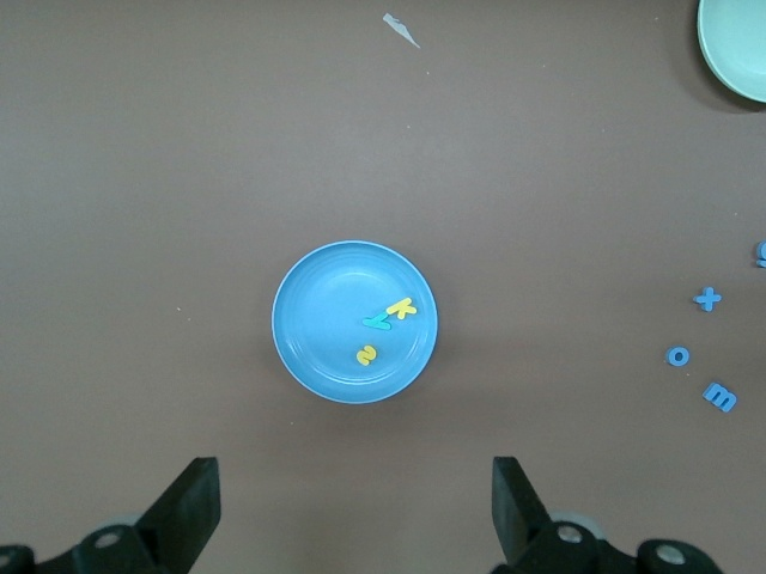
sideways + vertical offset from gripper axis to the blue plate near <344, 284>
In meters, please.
left 0.042 m, then up 0.037 m
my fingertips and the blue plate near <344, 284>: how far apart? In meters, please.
~0.410 m
